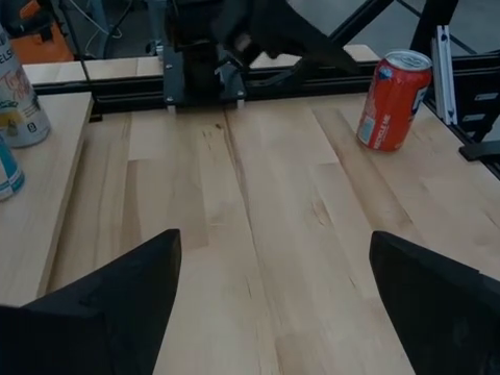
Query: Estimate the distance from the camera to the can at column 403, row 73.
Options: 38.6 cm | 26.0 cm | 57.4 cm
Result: 38.6 cm
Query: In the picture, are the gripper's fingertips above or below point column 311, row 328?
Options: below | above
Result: above
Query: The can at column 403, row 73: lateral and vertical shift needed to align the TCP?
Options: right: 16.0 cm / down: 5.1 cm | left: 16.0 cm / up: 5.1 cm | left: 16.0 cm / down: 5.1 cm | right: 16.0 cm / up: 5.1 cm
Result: right: 16.0 cm / up: 5.1 cm
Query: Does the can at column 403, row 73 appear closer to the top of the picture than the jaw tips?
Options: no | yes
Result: yes
